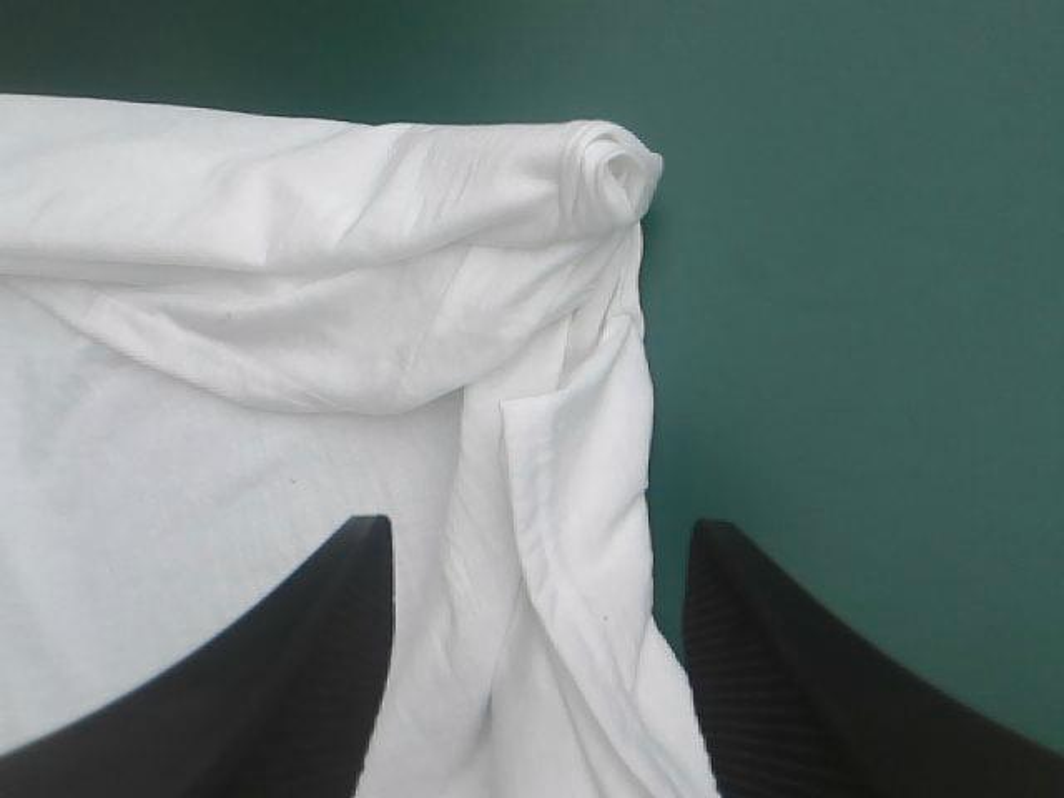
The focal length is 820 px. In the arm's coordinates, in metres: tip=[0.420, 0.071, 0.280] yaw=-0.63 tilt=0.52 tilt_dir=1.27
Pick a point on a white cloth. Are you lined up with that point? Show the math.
White cloth: at (278, 328)
Spot straight below the gripper: (620, 511)
Offset right in the image ≈ -0.134 m
Offset up in the image ≈ 0.069 m
Image right, in the arm's axes = (cos(yaw), sin(yaw)) = (cos(-0.63), sin(-0.63)) = (0.808, -0.589)
Image up, in the arm's axes = (-sin(yaw), cos(yaw)) = (0.589, 0.808)
Move = offset right * image right + offset up * image up = -0.134 * (0.808, -0.589) + 0.069 * (0.589, 0.808) = (-0.068, 0.135) m
Target = tip + move = (0.420, 0.071) + (-0.068, 0.135) = (0.352, 0.206) m
Distance to move = sqrt((-0.068)^2 + 0.135^2) = 0.151 m
Lined up (within 0.02 m)? 0.151 >= 0.02, so no
